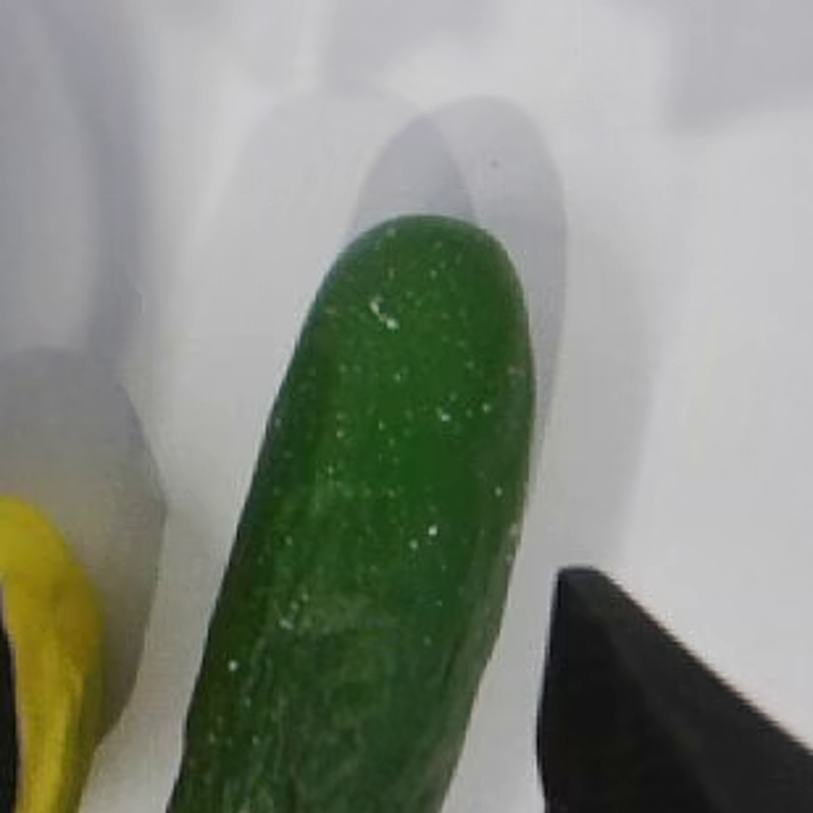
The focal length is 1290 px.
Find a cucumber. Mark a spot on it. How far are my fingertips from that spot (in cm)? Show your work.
Where the fingertips would meet: at (267, 662), depth ≈ 12.1 cm
Cucumber: at (359, 609), depth ≈ 18.2 cm
Ahead = object depth - fingertip depth = 18.2 - 12.1 = 6.1 cm
Right of the fingertips ≈ 1.2 cm
Down from the fingertips ≈ 0.5 cm
Distance = sqrt(ahead^2 + right^2 + down^2) = sqrt(6.1^2 + 1.2^2 + 0.5^2) = 6.2 cm
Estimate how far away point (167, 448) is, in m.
0.23
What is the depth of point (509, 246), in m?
0.21
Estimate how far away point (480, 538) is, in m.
0.18
